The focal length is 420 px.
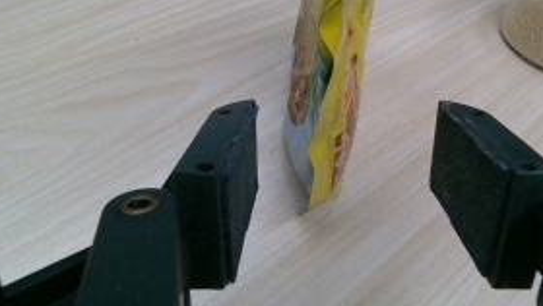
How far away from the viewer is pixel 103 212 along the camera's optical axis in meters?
0.075

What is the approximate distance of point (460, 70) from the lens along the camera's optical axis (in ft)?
0.836

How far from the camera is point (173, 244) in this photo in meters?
0.066

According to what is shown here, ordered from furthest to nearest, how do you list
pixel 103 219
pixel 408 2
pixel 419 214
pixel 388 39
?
pixel 408 2, pixel 388 39, pixel 419 214, pixel 103 219

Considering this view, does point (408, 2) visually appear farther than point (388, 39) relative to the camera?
Yes

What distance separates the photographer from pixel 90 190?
186 millimetres

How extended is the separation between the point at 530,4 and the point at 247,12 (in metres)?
0.183

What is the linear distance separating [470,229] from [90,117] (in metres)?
0.180

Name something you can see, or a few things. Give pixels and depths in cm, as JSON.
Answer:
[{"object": "pouch", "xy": [334, 49], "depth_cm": 11.0}]

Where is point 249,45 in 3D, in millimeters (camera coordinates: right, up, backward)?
(-13, 64, -251)

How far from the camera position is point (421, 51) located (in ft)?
0.863

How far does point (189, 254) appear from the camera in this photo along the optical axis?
0.272ft

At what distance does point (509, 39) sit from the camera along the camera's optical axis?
0.889 feet

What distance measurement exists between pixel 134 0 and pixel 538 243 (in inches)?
10.22

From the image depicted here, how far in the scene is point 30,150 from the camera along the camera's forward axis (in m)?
0.196

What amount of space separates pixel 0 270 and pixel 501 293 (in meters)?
0.195

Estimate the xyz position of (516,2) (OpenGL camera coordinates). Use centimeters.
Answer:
(16.6, 10.1, -26.3)

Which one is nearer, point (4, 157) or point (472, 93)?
point (4, 157)
